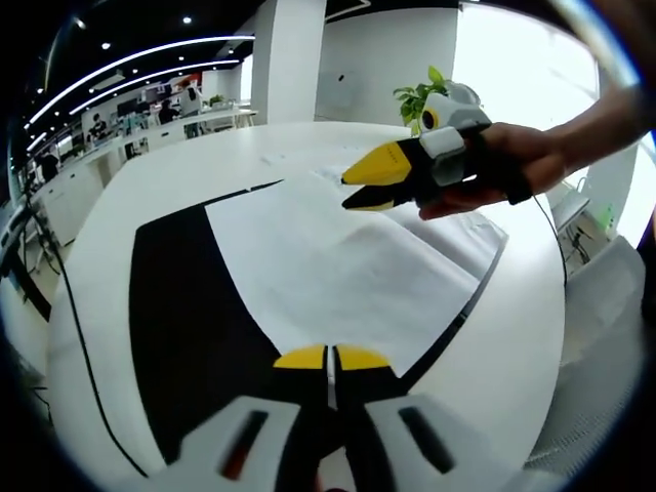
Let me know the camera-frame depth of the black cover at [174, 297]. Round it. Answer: 15 cm.
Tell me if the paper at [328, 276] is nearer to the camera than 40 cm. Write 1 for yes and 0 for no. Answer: 1
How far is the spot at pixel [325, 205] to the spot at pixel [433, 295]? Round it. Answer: 17 cm.
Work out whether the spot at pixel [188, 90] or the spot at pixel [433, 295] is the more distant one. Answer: The spot at pixel [188, 90].
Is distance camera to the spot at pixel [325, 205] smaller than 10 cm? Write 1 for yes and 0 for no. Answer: 0
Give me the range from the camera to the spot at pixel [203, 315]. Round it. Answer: 14 cm.
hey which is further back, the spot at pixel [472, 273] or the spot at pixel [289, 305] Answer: The spot at pixel [472, 273].
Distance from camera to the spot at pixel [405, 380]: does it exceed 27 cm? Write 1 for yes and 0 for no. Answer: 0
